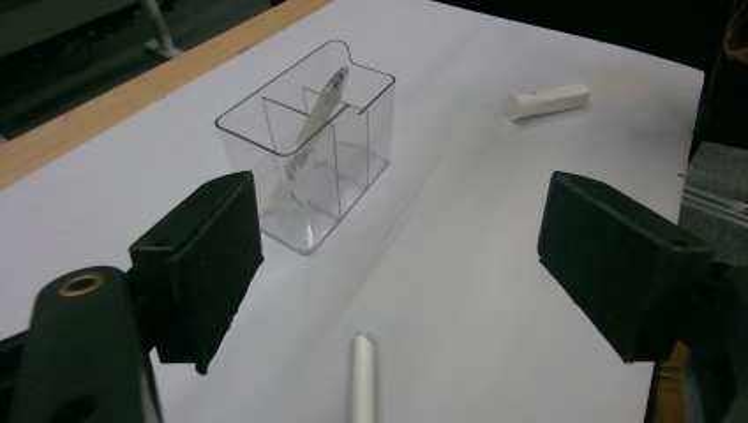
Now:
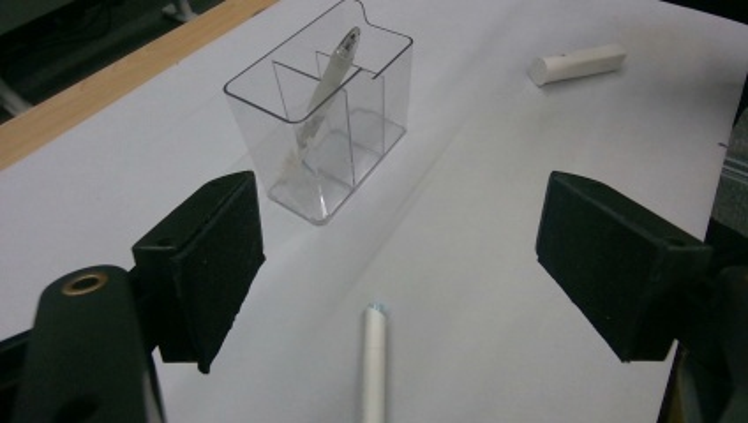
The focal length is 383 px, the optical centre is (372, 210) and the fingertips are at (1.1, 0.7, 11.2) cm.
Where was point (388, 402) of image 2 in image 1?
out of view
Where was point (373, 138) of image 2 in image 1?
[357, 170]
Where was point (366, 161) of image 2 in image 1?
[351, 192]
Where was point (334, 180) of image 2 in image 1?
[320, 211]
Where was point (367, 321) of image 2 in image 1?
[356, 350]
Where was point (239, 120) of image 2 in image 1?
[228, 153]
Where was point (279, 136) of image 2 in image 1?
[268, 168]
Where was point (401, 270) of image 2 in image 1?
[388, 298]
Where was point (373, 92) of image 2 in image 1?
[358, 127]
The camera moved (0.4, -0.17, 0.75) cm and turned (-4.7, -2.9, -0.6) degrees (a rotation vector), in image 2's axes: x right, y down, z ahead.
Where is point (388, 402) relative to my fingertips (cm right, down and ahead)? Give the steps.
In image 1: out of view, so can't triangulate
Estimated depth ≈ 21.3 cm
Right of the camera = (x - centre x) · depth / focal length = (388 - 372) · 21.3 / 383 = 0.9 cm
Down from the camera = (y - centre y) · depth / focal length = (402 - 210) · 21.3 / 383 = 10.7 cm
Offset = (right, down, depth) - fingertips = (0.9, 10.7, 21.3) - (1.1, 0.7, 11.2) = (-0.2, 10.0, 10.1) cm
Is that point where the fingertips would close? no
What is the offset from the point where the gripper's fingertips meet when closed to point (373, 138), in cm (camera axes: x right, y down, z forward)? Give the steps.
In image 1: (357, 170)
Lens distortion: small
Without the rotation = (357, 170) rotated by (4.7, 2.9, 0.6) degrees = (377, 138)
Disparity in x = 377 - 373 = 4 px, too small to triangulate
Estimated depth ≈ 28.7 cm
Right of the camera = (x - centre x) · depth / focal length = (373 - 372) · 28.7 / 383 = 0.1 cm
Down from the camera = (y - centre y) · depth / focal length = (138 - 210) · 28.7 / 383 = -5.4 cm
Offset = (right, down, depth) - fingertips = (0.1, -5.4, 28.7) - (1.1, 0.7, 11.2) = (-1.0, -6.1, 17.5) cm
Is that point where the fingertips would close? no
